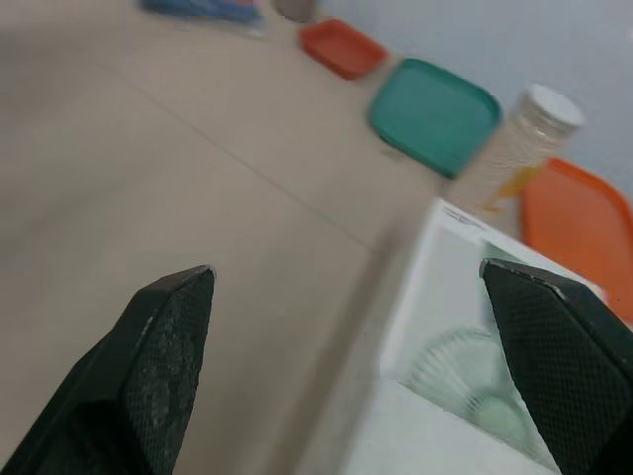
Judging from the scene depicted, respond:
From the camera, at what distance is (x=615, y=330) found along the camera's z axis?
63 millimetres

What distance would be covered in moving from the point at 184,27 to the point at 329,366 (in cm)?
45.0

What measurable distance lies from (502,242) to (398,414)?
168mm

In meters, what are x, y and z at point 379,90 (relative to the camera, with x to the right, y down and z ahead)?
(0.082, -0.197, 0.515)

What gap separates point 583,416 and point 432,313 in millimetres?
162

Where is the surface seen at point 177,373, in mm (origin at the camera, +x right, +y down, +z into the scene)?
(-26, 25, 73)

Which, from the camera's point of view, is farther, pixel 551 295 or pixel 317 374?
pixel 317 374

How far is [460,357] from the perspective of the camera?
8.29 inches

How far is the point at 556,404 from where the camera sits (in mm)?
71

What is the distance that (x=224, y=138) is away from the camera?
0.39m

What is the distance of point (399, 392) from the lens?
183 mm

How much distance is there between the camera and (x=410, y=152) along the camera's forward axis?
447 mm

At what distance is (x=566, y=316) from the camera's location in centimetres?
6.8

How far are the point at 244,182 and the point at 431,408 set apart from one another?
10.14 inches

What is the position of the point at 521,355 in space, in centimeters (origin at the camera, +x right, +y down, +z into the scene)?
(4.4, 2.5, 8.2)

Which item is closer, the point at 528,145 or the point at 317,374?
the point at 317,374

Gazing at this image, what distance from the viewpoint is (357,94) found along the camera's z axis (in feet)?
1.64

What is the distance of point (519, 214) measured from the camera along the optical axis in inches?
17.08

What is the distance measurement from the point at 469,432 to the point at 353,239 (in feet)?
0.67

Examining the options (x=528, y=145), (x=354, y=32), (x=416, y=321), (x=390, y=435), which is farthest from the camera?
(x=354, y=32)

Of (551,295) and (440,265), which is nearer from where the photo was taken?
(551,295)

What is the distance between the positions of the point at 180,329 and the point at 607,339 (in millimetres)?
74

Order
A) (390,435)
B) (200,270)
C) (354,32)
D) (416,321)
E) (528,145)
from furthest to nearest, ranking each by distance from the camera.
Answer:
(354,32)
(528,145)
(416,321)
(390,435)
(200,270)
